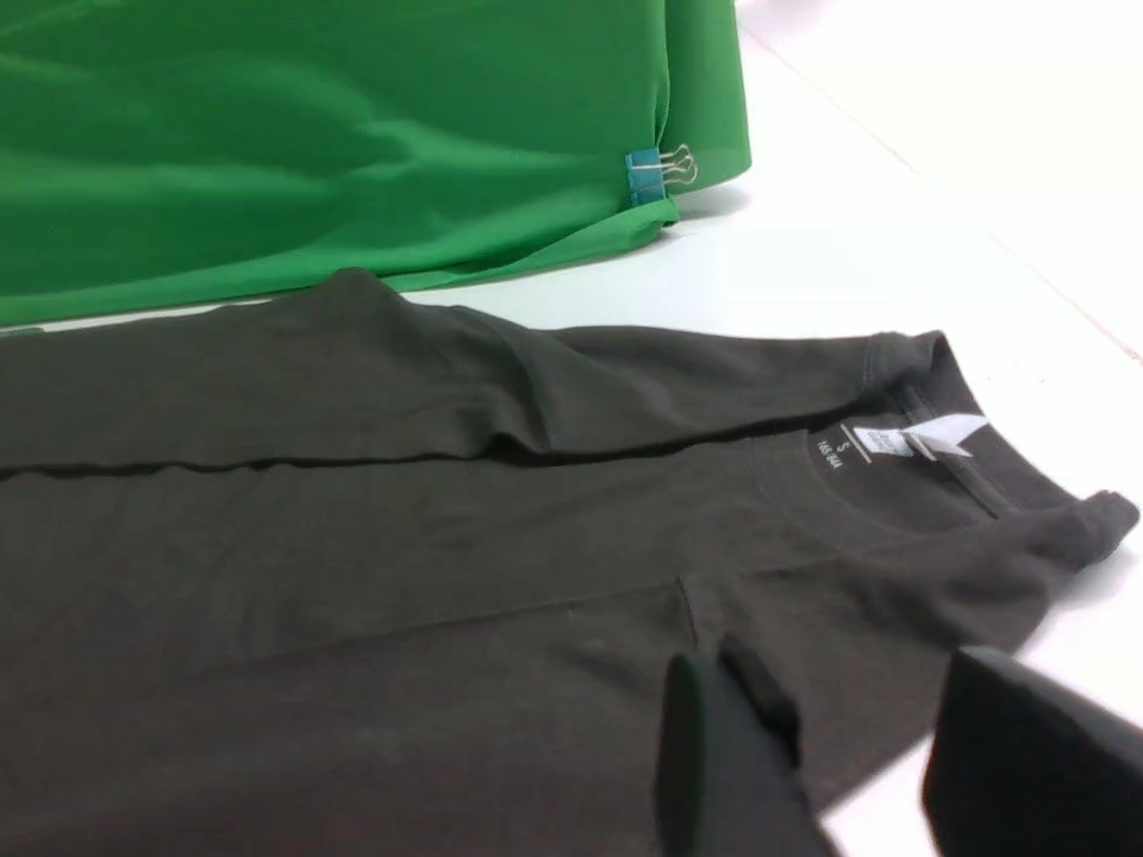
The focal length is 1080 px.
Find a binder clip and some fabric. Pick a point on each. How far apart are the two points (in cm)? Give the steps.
Binder clip: pixel (660, 170), depth: about 64.0 cm
Fabric: pixel (242, 579), depth: about 40.5 cm
Gap across the image: about 29.6 cm
Depth gap = 64.0 - 40.5 = 23.5 cm
Straight-line distance = sqrt(gap across the image^2 + depth gap^2) = sqrt(29.6^2 + 23.5^2) = 37.8 cm
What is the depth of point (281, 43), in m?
0.61
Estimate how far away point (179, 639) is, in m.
0.39
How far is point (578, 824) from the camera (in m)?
0.29
